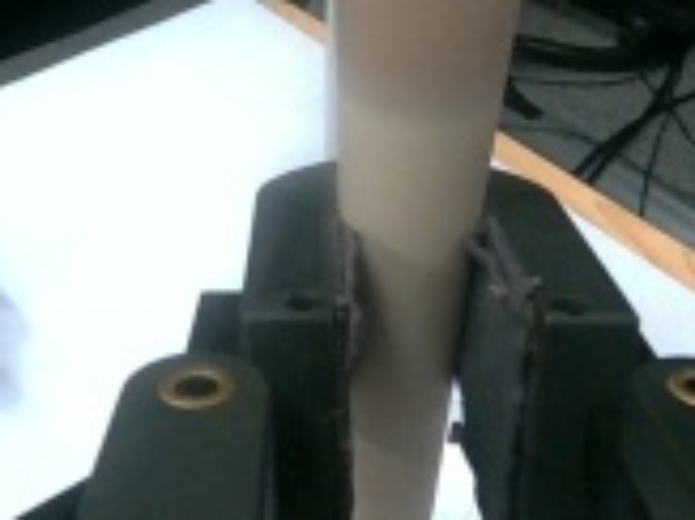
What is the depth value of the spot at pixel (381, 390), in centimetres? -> about 9.9 centimetres
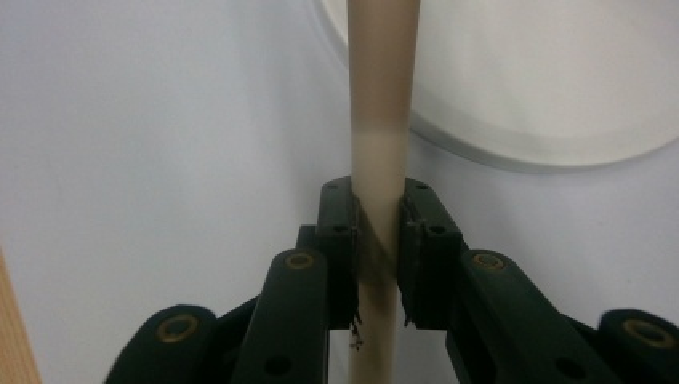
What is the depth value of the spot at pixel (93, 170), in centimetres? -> about 13.5 centimetres
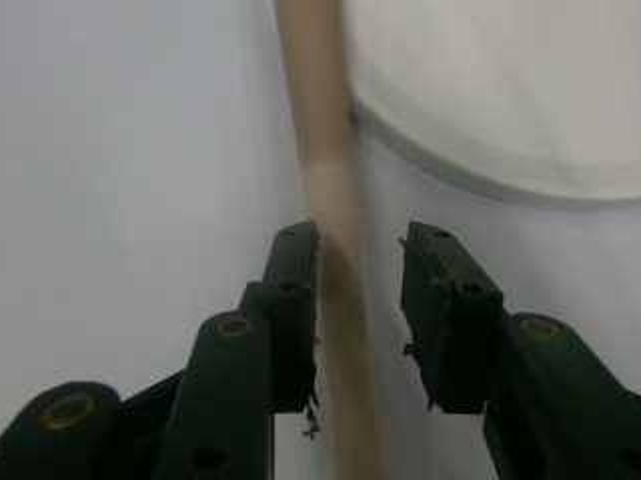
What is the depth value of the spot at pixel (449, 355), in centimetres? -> about 7.5 centimetres
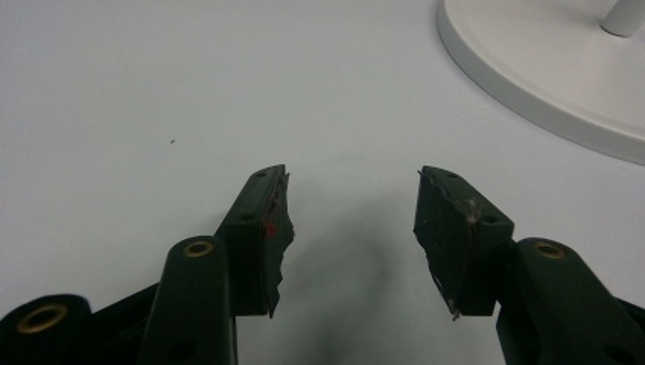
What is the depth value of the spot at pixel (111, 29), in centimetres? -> about 19.6 centimetres
